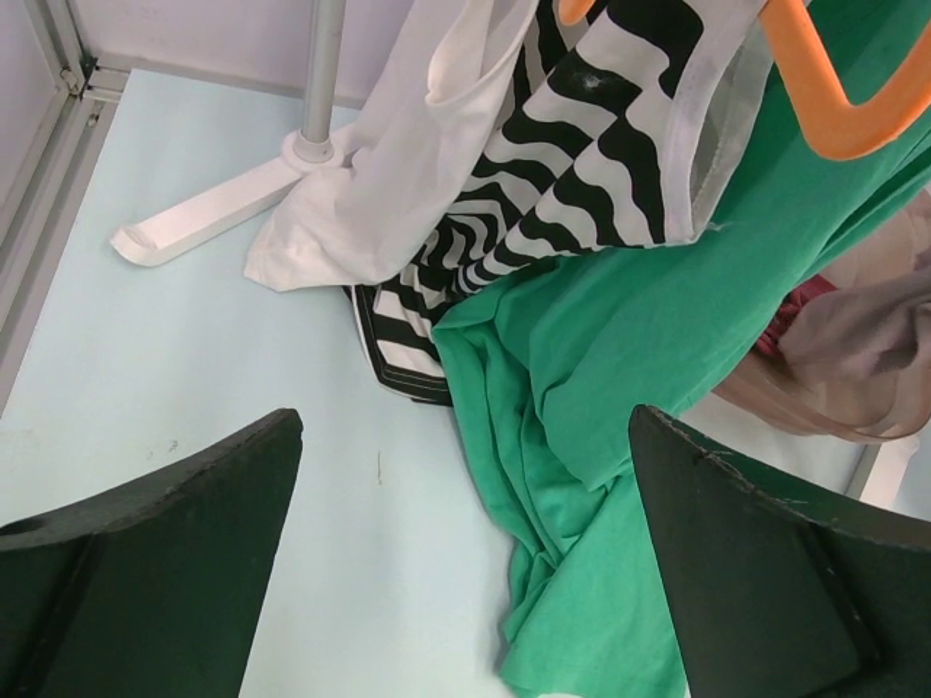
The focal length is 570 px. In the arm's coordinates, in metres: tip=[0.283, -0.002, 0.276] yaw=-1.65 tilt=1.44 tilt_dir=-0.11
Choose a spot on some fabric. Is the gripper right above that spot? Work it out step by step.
Fabric: at (616, 149)
Where the gripper would land: (366, 591)
Offset right in the image ≈ 0.067 m
Offset up in the image ≈ 0.138 m
Image right, in the arm's axes = (cos(yaw), sin(yaw)) = (cos(-1.65), sin(-1.65)) = (-0.079, -0.997)
Image up, in the arm's axes = (-sin(yaw), cos(yaw)) = (0.997, -0.079)
Move = offset right * image right + offset up * image up = 0.067 * (-0.079, -0.997) + 0.138 * (0.997, -0.079) = (0.132, -0.078) m
Goal = tip + move = (0.283, -0.002) + (0.132, -0.078) = (0.415, -0.080) m
Length of the move = sqrt(0.132^2 + (-0.078)^2) = 0.153 m
Lined up (within 0.02 m)? 0.153 >= 0.02, so no
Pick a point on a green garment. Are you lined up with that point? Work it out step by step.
Green garment: at (576, 341)
Where the gripper would land: (366, 591)
Offset right in the image ≈ 0.104 m
Offset up in the image ≈ 0.129 m
Image right, in the arm's axes = (cos(yaw), sin(yaw)) = (cos(-1.65), sin(-1.65)) = (-0.079, -0.997)
Image up, in the arm's axes = (-sin(yaw), cos(yaw)) = (0.997, -0.079)
Move = offset right * image right + offset up * image up = 0.104 * (-0.079, -0.997) + 0.129 * (0.997, -0.079) = (0.120, -0.114) m
Goal = tip + move = (0.283, -0.002) + (0.120, -0.114) = (0.403, -0.116) m
Length of the move = sqrt(0.120^2 + (-0.114)^2) = 0.166 m
Lined up (within 0.02 m)? 0.166 >= 0.02, so no
